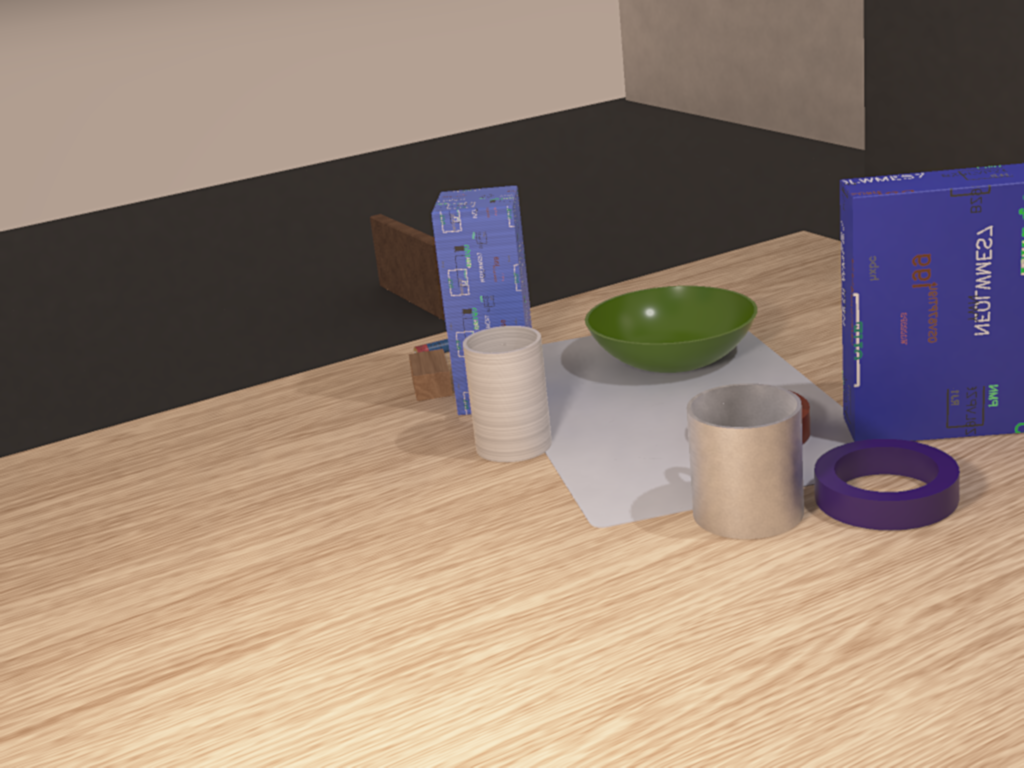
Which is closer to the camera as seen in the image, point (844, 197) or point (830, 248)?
point (844, 197)

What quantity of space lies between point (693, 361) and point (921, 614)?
433mm

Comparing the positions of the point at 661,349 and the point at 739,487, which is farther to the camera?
the point at 661,349

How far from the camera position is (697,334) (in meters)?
1.372

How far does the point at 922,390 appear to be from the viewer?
3.600 feet

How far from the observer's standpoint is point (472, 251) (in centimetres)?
120.2

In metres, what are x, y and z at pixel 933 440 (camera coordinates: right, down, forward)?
(0.345, 0.046, 1.115)

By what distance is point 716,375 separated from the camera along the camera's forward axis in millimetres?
1288

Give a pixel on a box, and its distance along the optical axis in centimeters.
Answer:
[479, 269], 120.8 centimeters

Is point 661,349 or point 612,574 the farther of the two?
point 661,349

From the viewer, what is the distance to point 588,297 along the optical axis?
1.542 metres

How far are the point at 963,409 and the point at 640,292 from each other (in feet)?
1.285

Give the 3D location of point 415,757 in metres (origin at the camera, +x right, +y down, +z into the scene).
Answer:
(-0.057, 0.219, 0.800)

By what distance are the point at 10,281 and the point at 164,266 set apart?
1.728 ft

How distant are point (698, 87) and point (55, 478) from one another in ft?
16.295

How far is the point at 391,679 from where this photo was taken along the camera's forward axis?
0.877 m

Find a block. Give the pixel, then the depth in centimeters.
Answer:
(430,375), 130.1 centimeters

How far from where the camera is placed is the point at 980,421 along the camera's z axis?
1.105 m

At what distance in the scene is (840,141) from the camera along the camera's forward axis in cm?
512.6
